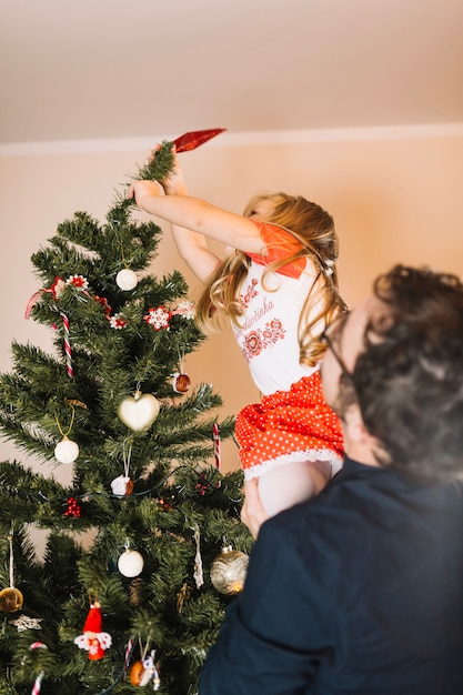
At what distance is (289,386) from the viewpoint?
3.87ft

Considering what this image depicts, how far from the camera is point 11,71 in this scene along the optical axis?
174 centimetres

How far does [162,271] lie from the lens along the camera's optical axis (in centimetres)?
215

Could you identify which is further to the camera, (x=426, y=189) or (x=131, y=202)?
(x=426, y=189)

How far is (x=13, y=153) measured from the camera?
2191mm

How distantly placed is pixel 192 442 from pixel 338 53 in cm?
119

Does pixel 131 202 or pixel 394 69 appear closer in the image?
pixel 131 202

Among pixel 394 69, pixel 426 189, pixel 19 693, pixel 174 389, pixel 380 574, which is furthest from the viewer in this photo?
pixel 426 189

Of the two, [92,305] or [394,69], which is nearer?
[92,305]

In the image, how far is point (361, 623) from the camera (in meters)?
0.66

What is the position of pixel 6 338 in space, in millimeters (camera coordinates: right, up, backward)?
(-801, 34, -2117)

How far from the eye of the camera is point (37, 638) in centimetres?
103

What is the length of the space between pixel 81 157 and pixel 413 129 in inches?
48.0

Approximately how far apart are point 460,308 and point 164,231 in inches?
63.4

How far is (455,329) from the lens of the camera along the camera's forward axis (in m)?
0.65

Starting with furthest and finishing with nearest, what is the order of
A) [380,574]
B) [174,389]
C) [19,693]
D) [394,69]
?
[394,69], [174,389], [19,693], [380,574]

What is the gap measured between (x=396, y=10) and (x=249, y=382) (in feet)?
3.98

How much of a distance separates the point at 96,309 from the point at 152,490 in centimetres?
38

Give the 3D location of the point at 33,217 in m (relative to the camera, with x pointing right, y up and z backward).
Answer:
(-0.72, 0.48, -2.17)

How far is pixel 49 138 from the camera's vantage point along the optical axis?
2154 mm

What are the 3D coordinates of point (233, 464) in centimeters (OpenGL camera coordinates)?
(1, -41, -210)

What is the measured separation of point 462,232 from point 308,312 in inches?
49.2

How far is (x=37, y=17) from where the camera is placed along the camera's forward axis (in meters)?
1.51
